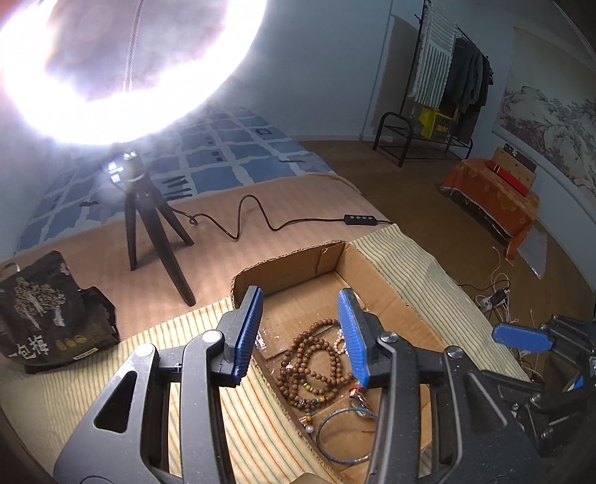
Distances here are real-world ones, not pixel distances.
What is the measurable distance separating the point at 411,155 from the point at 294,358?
214.0cm

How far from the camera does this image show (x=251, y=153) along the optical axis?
67.2 cm

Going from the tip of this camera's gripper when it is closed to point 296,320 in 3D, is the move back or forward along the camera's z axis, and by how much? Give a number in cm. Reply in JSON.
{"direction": "forward", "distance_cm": 13.7}

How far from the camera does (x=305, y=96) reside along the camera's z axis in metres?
1.47

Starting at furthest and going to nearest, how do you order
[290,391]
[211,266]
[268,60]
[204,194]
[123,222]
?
[268,60] > [204,194] > [123,222] > [211,266] > [290,391]

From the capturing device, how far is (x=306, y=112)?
1.57 m

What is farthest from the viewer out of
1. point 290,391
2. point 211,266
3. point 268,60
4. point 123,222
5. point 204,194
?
point 268,60

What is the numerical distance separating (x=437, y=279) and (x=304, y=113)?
5.225 feet

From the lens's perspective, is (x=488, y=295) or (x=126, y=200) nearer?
(x=126, y=200)

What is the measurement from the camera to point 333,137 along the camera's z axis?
6.020ft

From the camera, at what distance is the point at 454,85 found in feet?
4.42

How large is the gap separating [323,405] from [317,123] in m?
1.84

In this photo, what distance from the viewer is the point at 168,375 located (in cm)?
6.2

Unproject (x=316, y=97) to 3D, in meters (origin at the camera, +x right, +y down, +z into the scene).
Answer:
(0.133, -1.042, 1.510)

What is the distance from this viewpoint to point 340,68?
1.40 m

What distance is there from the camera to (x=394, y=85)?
166.0 cm

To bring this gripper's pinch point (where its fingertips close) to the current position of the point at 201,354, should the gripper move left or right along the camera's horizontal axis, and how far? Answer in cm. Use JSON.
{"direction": "left", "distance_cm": 3.4}

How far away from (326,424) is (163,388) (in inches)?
7.79

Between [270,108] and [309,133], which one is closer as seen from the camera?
[270,108]

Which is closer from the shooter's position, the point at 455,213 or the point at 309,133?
the point at 455,213

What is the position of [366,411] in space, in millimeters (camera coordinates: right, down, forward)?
(65, 169, 164)

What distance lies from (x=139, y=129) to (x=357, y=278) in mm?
312

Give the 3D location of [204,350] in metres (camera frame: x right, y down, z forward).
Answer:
(-0.033, 0.041, 0.069)

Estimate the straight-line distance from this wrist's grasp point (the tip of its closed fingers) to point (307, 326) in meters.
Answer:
0.15

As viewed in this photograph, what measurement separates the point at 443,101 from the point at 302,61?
142.4 cm

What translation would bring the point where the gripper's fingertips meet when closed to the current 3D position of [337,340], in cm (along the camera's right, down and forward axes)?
(4.7, 9.2, 12.3)

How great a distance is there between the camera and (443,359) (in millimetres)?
61
